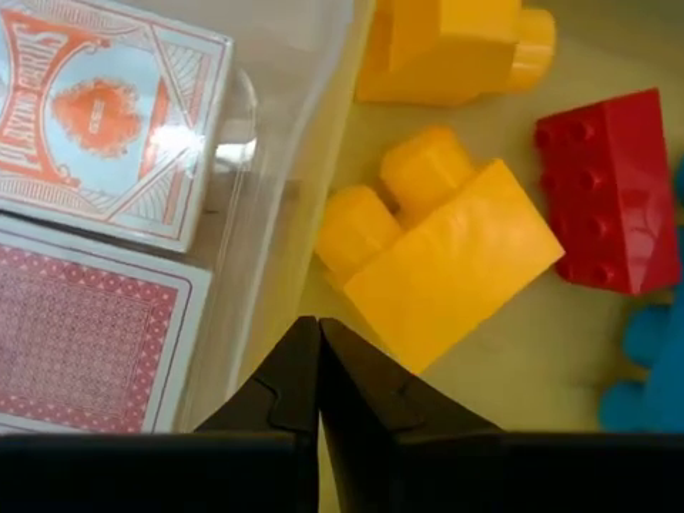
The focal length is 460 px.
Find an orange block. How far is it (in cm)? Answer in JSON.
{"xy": [432, 284], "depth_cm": 13.7}
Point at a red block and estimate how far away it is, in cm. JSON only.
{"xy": [599, 141], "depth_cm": 14.4}
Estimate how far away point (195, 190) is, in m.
0.139
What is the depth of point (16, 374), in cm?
13.9
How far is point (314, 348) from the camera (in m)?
0.086
